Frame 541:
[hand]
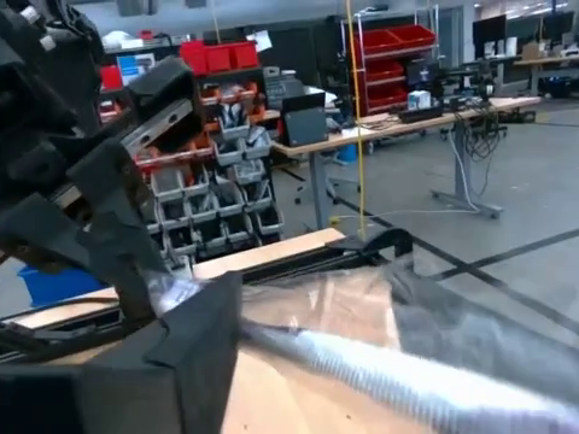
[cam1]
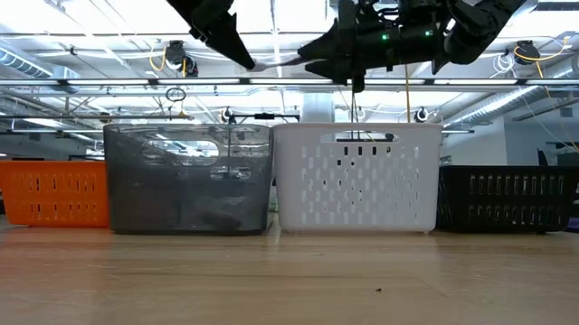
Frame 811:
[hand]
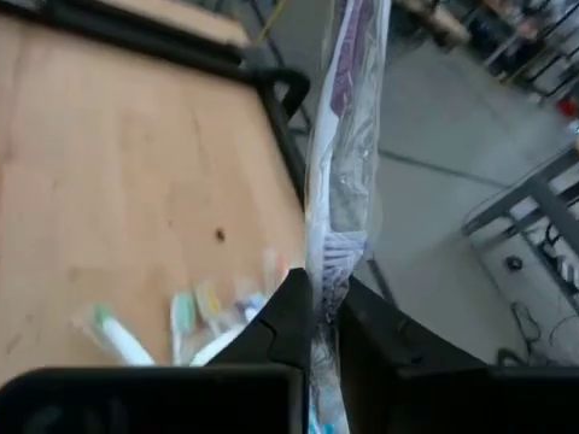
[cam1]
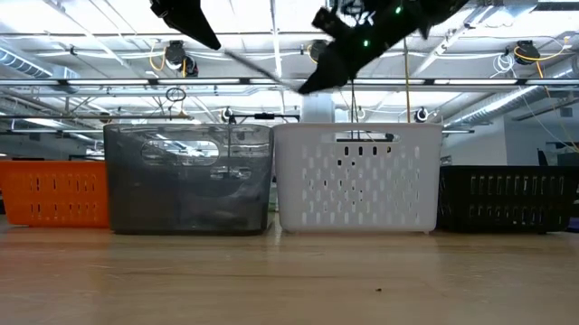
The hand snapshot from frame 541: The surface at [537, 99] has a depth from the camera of 2.6 m.
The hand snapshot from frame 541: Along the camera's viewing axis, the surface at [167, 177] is 2.1 m out.
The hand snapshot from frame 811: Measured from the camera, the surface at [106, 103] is 0.4 m away.
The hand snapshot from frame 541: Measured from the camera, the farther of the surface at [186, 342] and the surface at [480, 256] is the surface at [480, 256].
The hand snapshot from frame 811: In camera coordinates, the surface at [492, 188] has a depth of 3.3 m.
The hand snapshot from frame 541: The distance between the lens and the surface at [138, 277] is 0.2 m.
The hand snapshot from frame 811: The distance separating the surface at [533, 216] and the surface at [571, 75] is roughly 3.7 m.
